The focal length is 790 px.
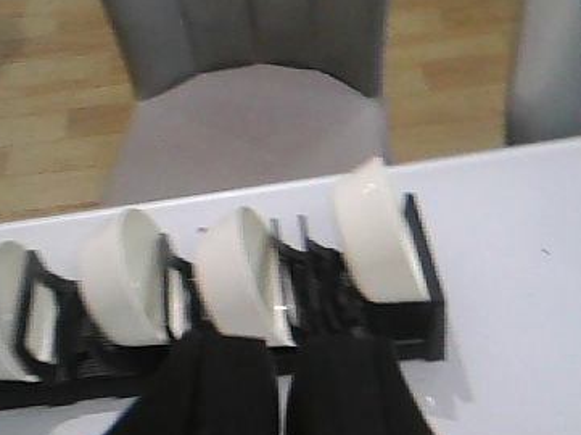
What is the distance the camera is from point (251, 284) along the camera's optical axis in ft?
1.930

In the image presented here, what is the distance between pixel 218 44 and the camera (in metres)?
1.450

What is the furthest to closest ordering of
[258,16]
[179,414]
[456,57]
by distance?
[456,57] → [258,16] → [179,414]

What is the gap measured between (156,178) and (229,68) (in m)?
0.310

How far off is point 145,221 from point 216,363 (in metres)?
0.576

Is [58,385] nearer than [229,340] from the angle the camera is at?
No

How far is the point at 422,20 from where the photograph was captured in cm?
245.5

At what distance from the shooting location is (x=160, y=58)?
141.6cm

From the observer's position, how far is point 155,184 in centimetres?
127.3

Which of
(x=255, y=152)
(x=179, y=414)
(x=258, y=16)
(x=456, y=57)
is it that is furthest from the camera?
(x=456, y=57)

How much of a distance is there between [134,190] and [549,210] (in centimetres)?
71.1

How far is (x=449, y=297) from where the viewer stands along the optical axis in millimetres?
704

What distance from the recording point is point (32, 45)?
8.416 feet

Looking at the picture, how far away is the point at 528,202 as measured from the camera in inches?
30.42

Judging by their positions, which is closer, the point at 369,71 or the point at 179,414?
the point at 179,414

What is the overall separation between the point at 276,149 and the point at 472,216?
0.577 m

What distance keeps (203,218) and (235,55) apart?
74.4cm

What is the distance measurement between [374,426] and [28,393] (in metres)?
0.624

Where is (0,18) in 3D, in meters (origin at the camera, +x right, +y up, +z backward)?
(-0.992, 0.680, -2.708)

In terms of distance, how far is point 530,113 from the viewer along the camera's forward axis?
0.862m

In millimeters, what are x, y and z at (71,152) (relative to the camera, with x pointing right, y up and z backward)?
(-601, 179, -2165)

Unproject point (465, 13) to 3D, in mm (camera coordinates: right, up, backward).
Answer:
(544, 631, -2457)

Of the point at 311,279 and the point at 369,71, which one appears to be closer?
the point at 311,279
